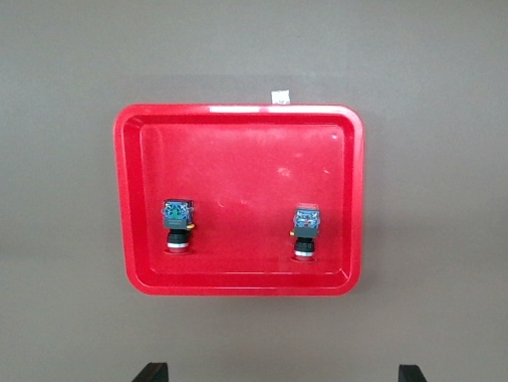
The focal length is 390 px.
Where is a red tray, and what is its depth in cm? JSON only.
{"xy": [237, 142], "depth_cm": 54.0}
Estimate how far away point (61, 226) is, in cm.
56.0
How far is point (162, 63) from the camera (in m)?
0.518
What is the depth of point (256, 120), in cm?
52.6
